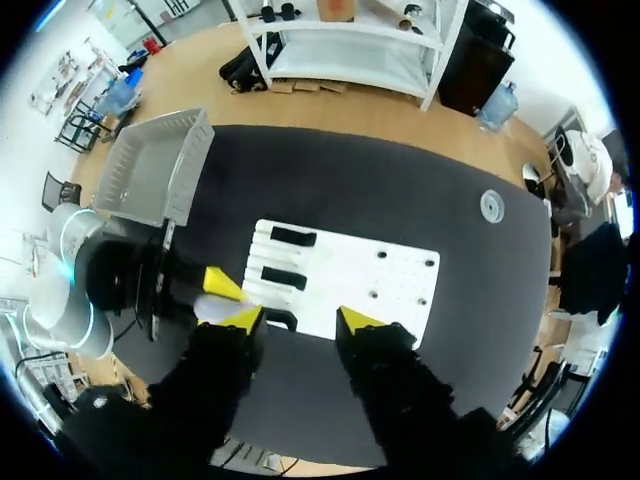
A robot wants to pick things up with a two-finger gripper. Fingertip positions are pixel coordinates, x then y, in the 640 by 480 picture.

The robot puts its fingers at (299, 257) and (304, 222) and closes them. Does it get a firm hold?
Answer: Yes

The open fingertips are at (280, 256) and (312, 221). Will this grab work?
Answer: Yes

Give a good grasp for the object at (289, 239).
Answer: [[292, 252], [298, 225]]

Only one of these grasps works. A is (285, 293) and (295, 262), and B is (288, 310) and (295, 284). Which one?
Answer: A

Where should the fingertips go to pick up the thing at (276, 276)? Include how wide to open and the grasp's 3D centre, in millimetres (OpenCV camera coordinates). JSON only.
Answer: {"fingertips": [[283, 290], [289, 263]], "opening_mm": 41, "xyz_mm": [-30, 65, 304]}

